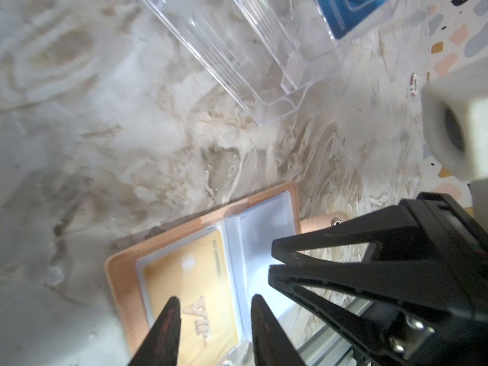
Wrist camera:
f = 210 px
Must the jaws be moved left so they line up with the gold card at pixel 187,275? yes
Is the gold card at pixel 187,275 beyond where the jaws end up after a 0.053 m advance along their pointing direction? no
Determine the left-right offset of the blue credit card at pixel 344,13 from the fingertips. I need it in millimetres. right: 80 mm
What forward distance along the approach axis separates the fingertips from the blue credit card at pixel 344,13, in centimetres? 9.5 cm
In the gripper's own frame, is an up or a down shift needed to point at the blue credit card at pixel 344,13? up
